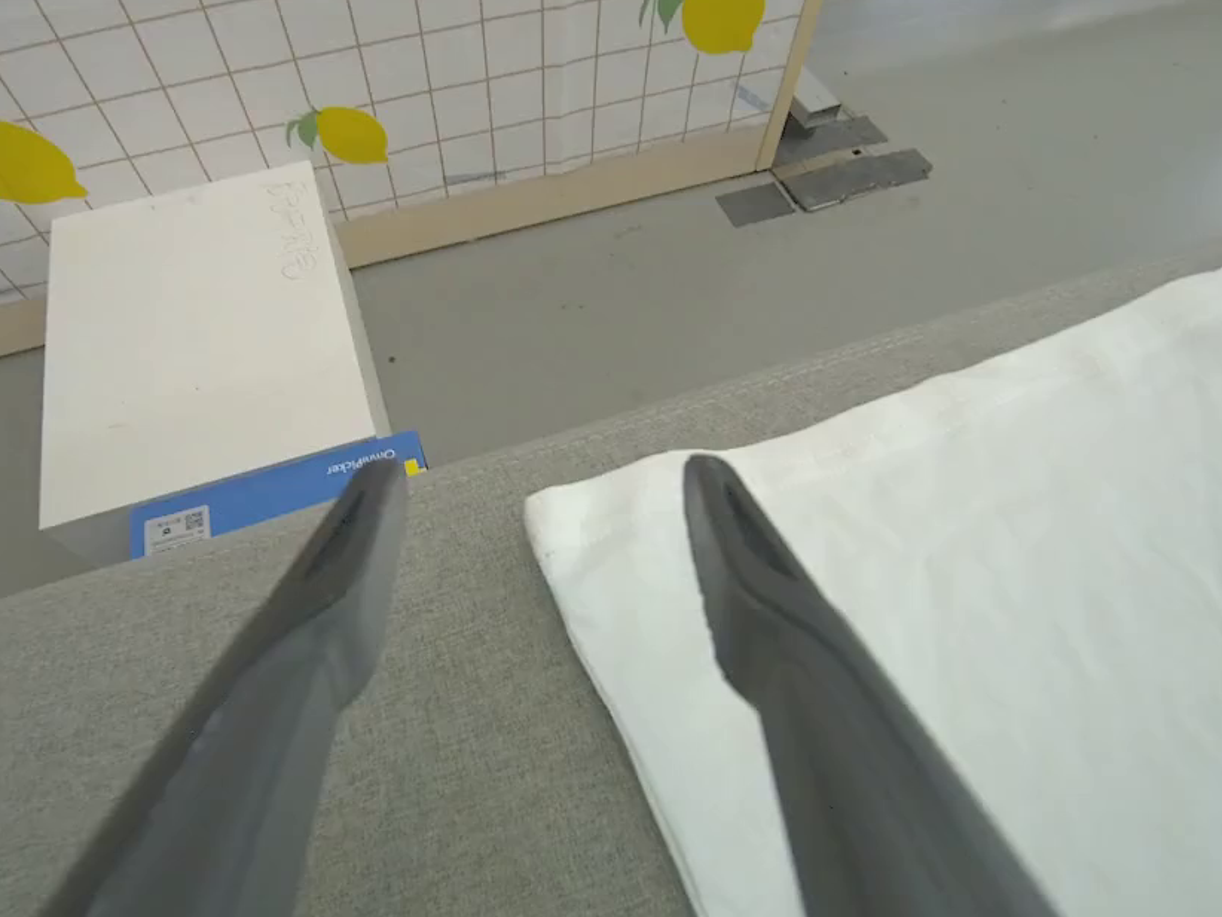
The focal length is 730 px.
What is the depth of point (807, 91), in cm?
77.1
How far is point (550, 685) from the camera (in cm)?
19.5
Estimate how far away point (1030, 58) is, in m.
0.911
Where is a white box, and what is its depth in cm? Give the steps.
Position in the image: (211, 382)
Endpoints: (44, 400), (360, 323)
Size in the image = √((360 - 44)² + (400 - 323)²) = 325 px
Actual size ≈ 23.4 cm
Distance from the camera = focal length · actual size / size in the image = 730 · 23.4 / 325 = 52.6 cm
